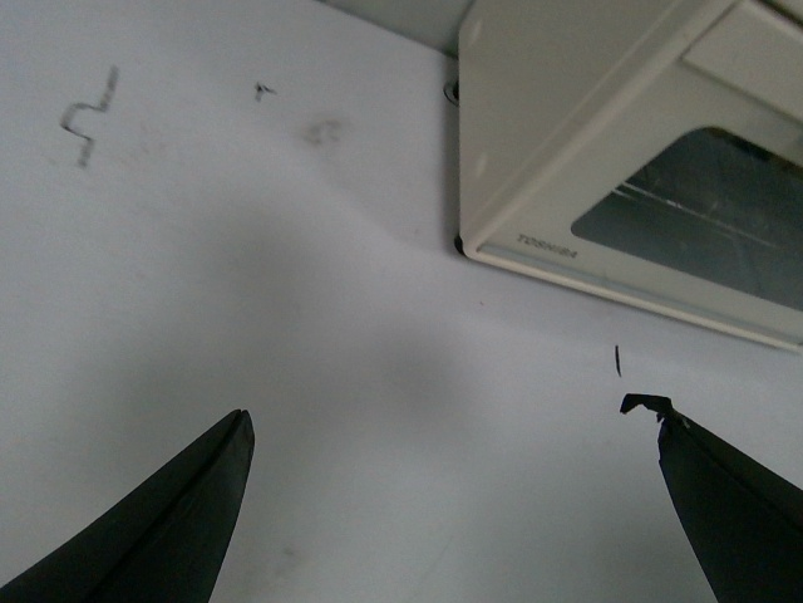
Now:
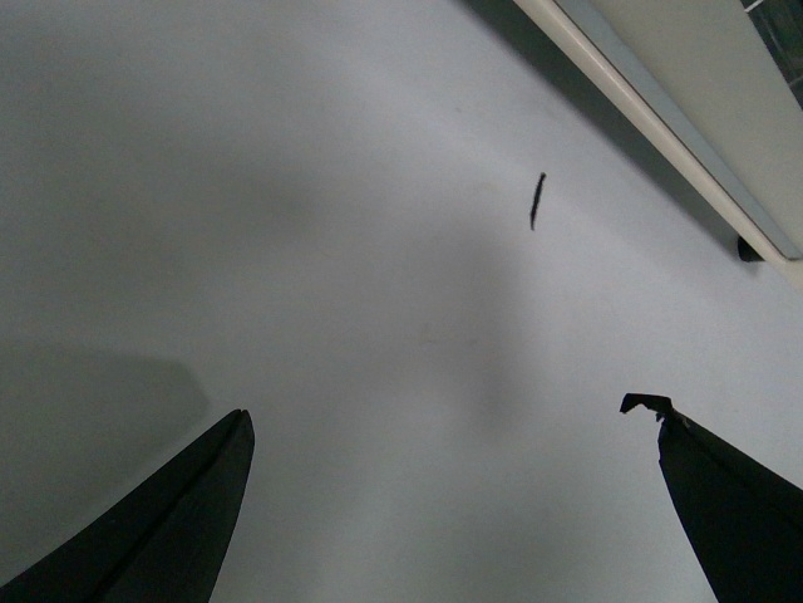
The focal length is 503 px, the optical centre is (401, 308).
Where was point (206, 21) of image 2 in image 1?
[463, 345]
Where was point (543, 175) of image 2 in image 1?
[617, 346]
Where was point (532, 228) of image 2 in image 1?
[620, 374]
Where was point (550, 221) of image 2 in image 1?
[631, 368]
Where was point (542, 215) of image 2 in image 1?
[624, 366]
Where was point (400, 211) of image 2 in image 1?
[553, 391]
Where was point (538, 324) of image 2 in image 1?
[642, 427]
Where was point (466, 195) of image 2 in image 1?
[580, 373]
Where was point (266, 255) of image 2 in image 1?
[509, 428]
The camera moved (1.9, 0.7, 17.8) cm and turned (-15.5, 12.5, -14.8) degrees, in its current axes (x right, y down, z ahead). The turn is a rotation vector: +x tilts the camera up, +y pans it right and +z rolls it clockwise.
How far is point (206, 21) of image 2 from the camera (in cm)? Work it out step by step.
In image 1: (463, 345)
Lens distortion: small
Without the rotation = (463, 345) rotated by (15.5, -12.5, 14.8) degrees = (360, 209)
Shift in y = 209 - 21 = 188 px
Pixels from centre = 209 - 308 = -99 px
Depth = (focal length · move down - pixels from centre · move ahead) / shift = (503 · 0.7 - (-99) · 17.8) / 188 = (352.1 - (-1762.2)) / 188 = 2114.3 / 188 = 11.2 cm
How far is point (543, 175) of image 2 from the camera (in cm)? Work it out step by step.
In image 1: (617, 346)
Lens distortion: small
Without the rotation = (617, 346) rotated by (15.5, -12.5, 14.8) degrees = (499, 249)
Shift in y = 249 - 175 = 74 px
Pixels from centre = 249 - 308 = -59 px
Depth = (focal length · move down - pixels from centre · move ahead) / shift = (503 · 0.7 - (-59) · 17.8) / 74 = (352.1 - (-1050.2)) / 74 = 1402.3 / 74 = 18.9 cm
